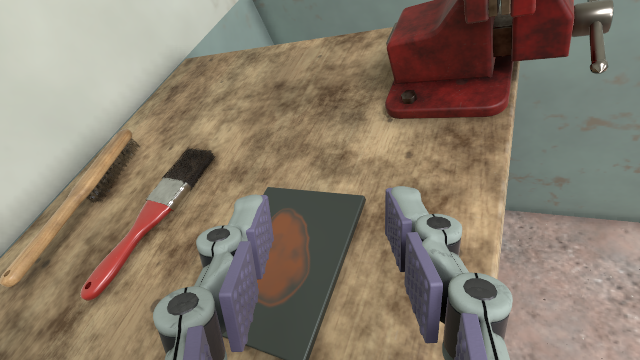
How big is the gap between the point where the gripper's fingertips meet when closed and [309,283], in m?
0.184

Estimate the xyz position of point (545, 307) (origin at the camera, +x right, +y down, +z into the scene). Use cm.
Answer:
(64.9, 36.7, 103.5)

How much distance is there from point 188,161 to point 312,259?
0.256 meters

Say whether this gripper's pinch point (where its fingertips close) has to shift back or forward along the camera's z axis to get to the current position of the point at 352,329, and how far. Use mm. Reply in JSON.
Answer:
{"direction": "forward", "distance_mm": 140}

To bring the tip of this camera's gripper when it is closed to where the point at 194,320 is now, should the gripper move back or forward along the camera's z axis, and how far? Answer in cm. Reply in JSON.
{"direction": "back", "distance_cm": 5.1}

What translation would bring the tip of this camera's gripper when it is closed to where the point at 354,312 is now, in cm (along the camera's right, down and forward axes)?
(2.4, 8.4, 14.8)

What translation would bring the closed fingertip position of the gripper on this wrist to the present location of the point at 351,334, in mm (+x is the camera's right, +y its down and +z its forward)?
(21, 97, 138)

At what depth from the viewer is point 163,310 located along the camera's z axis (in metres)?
0.091

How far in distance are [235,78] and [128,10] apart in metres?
0.256

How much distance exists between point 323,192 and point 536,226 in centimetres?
109.9

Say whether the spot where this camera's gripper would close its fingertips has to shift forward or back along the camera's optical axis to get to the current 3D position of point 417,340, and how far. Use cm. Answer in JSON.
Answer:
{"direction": "forward", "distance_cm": 11.9}

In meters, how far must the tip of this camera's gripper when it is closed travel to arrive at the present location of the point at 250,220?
0.030

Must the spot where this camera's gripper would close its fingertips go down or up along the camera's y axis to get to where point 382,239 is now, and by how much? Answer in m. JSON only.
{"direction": "down", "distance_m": 0.031}

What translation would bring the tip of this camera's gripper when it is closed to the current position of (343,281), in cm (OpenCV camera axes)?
(1.7, 6.5, 16.9)

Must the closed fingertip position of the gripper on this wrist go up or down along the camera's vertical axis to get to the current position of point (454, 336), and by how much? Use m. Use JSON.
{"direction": "down", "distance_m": 0.018}

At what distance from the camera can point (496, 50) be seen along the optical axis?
0.375 meters

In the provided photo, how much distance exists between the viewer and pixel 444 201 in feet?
1.060

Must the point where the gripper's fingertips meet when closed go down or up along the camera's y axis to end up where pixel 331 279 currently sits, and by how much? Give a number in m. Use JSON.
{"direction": "down", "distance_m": 0.062}

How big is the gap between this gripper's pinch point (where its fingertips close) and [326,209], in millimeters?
217

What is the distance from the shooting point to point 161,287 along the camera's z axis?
0.378 m
